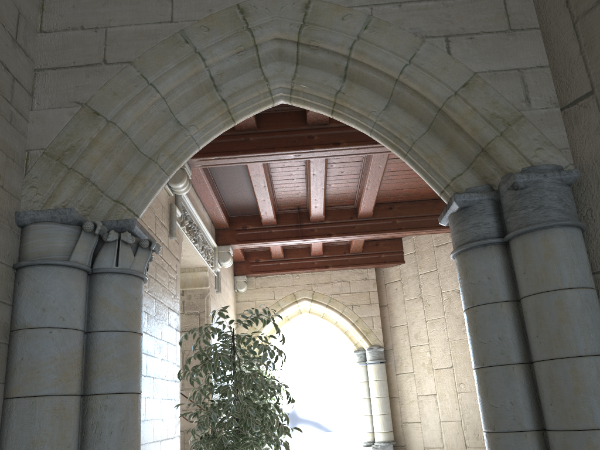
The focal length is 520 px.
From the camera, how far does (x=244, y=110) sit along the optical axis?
2335 mm

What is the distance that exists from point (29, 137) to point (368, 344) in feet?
20.1

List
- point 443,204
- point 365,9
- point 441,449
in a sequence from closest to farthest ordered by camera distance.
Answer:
point 365,9 < point 443,204 < point 441,449

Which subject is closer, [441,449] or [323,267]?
[441,449]

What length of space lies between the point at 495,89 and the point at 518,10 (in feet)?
1.33

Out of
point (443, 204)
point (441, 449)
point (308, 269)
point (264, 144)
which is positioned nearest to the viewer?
point (264, 144)

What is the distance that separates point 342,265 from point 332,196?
6.10 feet

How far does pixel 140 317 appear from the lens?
6.90 feet

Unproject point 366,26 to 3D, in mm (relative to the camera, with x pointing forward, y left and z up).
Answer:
(2193, -281, 943)

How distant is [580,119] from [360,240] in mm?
5215

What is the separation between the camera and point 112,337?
198 centimetres

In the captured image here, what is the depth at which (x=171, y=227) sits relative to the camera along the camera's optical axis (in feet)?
13.8

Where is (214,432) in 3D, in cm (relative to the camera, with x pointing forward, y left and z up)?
(324, 54, -114)

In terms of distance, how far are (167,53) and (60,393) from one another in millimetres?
1403

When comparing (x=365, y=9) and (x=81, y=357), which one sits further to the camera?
(x=365, y=9)

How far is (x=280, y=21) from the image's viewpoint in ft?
7.24

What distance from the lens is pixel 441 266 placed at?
7.28m

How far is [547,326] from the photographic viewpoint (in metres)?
1.81

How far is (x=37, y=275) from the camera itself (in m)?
1.88

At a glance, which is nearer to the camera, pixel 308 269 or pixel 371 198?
pixel 371 198

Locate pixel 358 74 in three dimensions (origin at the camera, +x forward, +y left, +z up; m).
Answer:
(2.23, -0.25, 0.75)

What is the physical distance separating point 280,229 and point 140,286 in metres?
4.28

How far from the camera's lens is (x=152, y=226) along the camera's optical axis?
3.73 m
